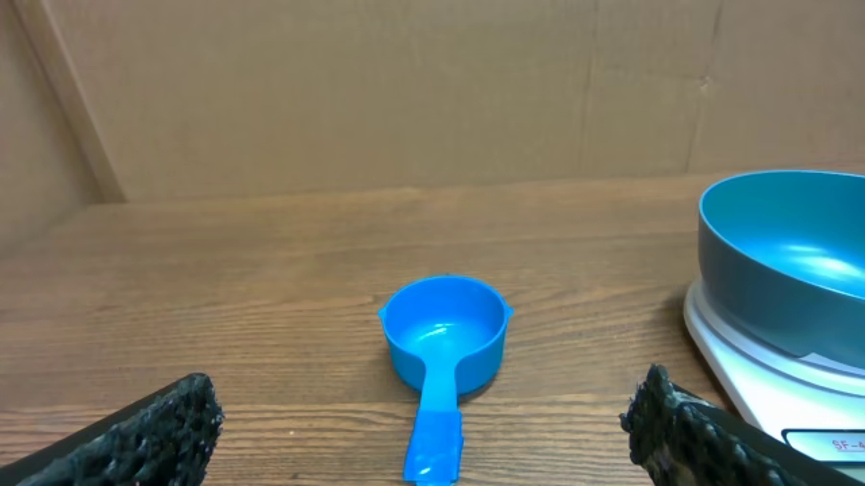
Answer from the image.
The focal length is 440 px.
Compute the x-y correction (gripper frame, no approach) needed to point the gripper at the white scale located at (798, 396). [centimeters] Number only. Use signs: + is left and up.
(-21, -12)

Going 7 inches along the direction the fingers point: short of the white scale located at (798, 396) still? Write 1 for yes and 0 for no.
0

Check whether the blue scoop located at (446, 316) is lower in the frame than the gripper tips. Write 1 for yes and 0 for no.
0

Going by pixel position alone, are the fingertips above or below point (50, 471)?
above

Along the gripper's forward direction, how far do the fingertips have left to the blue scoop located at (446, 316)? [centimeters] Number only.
22

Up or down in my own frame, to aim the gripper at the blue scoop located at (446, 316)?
down

